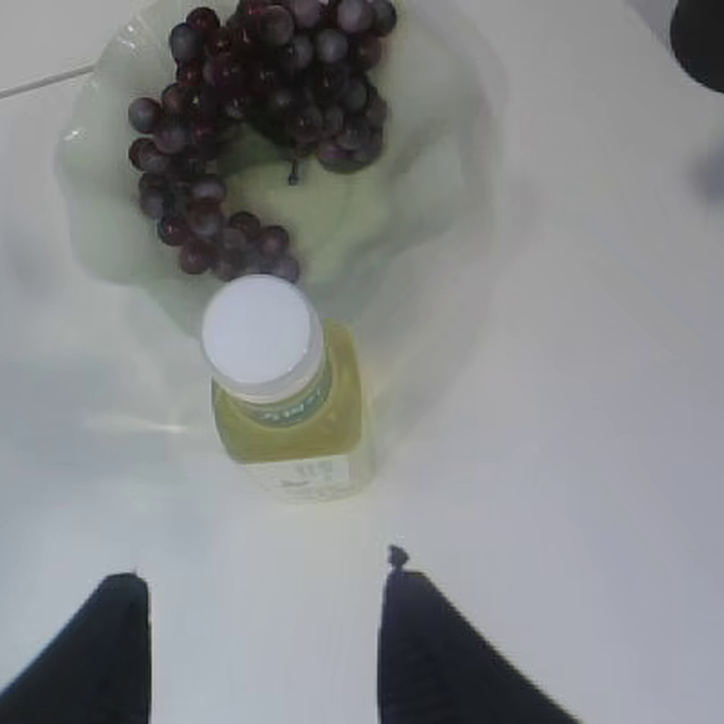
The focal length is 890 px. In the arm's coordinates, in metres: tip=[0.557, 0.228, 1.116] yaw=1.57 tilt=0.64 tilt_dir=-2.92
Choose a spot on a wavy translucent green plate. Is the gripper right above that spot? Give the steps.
Wavy translucent green plate: pixel (426, 181)
Where the gripper would land: (364, 639)
Error right in the image ≈ 0.040 m
Error up in the image ≈ 0.234 m
Image right, in the arm's axes = (cos(yaw), sin(yaw)) = (cos(1.57), sin(1.57)) = (0.001, 1.000)
Image up, in the arm's axes = (-sin(yaw), cos(yaw)) = (-1.000, 0.001)
Move = error right × image right + error up × image up = 0.040 × (0.001, 1.000) + 0.234 × (-1.000, 0.001) = (-0.234, 0.040) m
New position = tip + move = (0.557, 0.228) + (-0.234, 0.040) = (0.323, 0.268) m
Distance to move = √((-0.234)² + 0.040²) = 0.237 m
Lined up (within 0.02 m)? 0.237 ≥ 0.02, so no
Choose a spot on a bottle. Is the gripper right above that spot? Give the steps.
Bottle: pixel (286, 403)
Where the gripper would land: (364, 639)
Error right in the image ≈ -0.018 m
Error up in the image ≈ 0.079 m
Image right, in the arm's axes = (cos(yaw), sin(yaw)) = (cos(1.57), sin(1.57)) = (0.001, 1.000)
Image up, in the arm's axes = (-sin(yaw), cos(yaw)) = (-1.000, 0.001)
Move = error right × image right + error up × image up = -0.018 × (0.001, 1.000) + 0.079 × (-1.000, 0.001) = (-0.079, -0.018) m
New position = tip + move = (0.557, 0.228) + (-0.079, -0.018) = (0.478, 0.210) m
Distance to move = √((-0.079)² + (-0.018)²) = 0.081 m
Lined up (within 0.02 m)? 0.081 ≥ 0.02, so no
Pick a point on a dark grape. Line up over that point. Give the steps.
Dark grape: pixel (255, 109)
Where the gripper would land: (364, 639)
Error right in the image ≈ -0.049 m
Error up in the image ≈ 0.273 m
Image right, in the arm's axes = (cos(yaw), sin(yaw)) = (cos(1.57), sin(1.57)) = (0.001, 1.000)
Image up, in the arm's axes = (-sin(yaw), cos(yaw)) = (-1.000, 0.001)
Move = error right × image right + error up × image up = -0.049 × (0.001, 1.000) + 0.273 × (-1.000, 0.001) = (-0.273, -0.049) m
New position = tip + move = (0.557, 0.228) + (-0.273, -0.049) = (0.284, 0.179) m
Distance to move = √((-0.273)² + (-0.049)²) = 0.277 m
Lined up before the move (within 0.02 m)? 0.277 ≥ 0.02, so no
